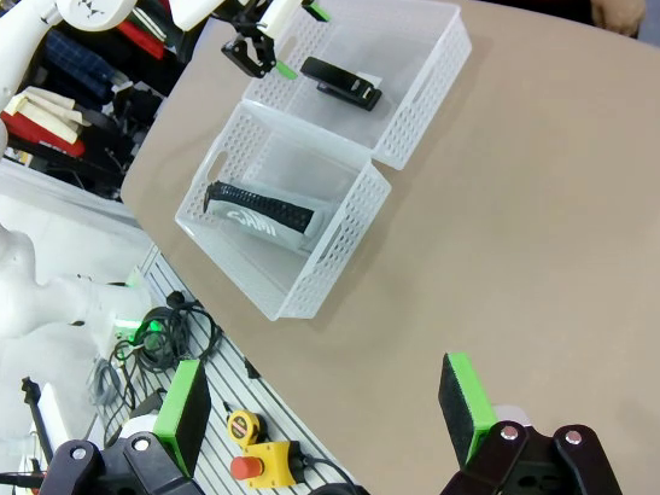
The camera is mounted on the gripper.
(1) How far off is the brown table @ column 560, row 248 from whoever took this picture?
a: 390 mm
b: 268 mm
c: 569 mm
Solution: a: 390 mm
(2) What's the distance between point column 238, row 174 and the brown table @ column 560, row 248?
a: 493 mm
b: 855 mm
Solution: a: 493 mm
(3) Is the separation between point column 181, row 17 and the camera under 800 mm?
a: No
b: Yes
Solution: b: Yes
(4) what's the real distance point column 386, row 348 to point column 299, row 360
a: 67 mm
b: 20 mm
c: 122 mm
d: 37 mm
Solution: c: 122 mm
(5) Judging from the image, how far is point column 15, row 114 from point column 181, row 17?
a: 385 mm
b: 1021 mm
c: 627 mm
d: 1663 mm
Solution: d: 1663 mm
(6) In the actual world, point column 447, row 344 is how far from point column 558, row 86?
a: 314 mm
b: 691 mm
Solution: a: 314 mm
